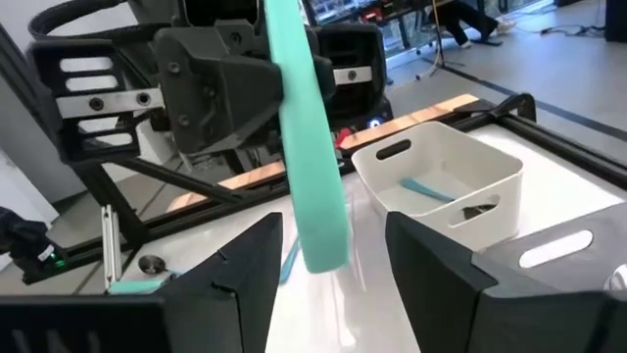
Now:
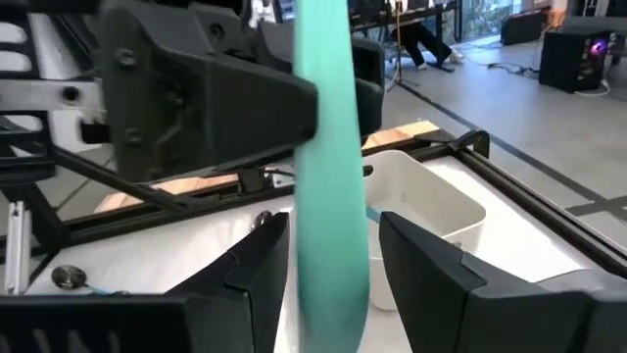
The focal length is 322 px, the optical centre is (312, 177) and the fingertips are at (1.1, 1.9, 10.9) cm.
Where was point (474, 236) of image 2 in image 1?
[514, 187]
